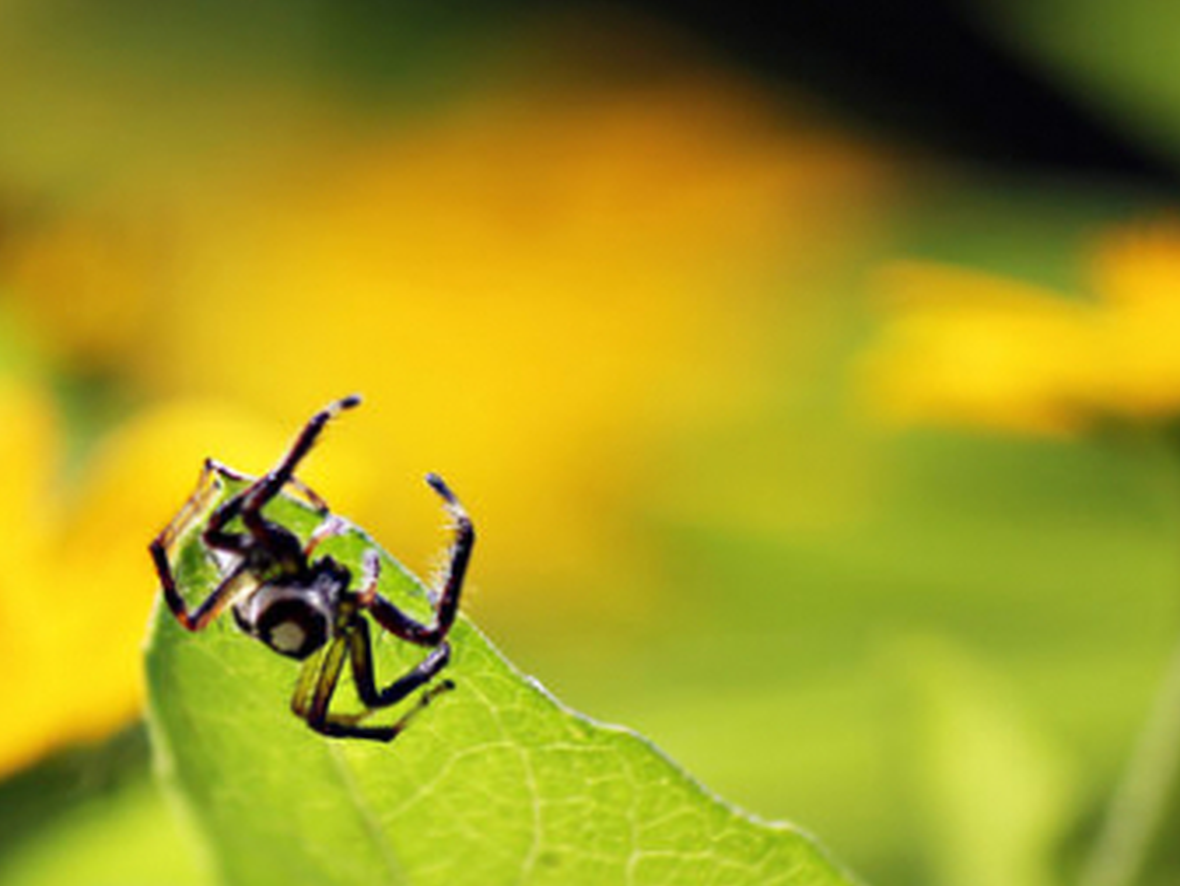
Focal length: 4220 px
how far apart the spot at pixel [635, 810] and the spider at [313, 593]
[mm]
32

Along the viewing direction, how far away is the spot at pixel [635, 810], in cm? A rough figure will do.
16

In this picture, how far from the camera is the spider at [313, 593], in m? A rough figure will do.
0.19

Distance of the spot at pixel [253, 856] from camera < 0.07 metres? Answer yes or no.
no

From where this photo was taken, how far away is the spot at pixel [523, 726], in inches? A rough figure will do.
6

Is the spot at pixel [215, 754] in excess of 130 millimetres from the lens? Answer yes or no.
yes

